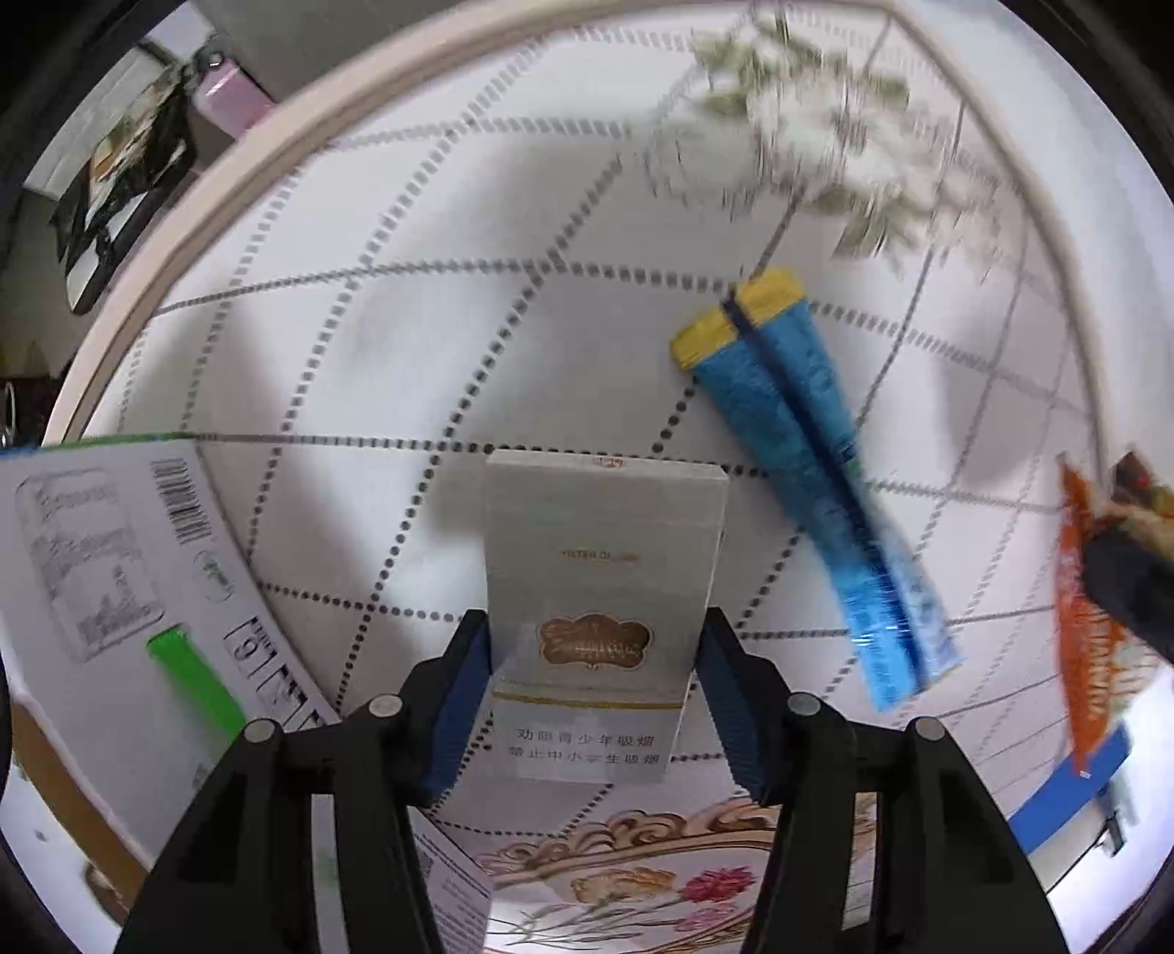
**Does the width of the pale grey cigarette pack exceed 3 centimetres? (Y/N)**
Y.

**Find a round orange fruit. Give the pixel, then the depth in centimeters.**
Not in the image.

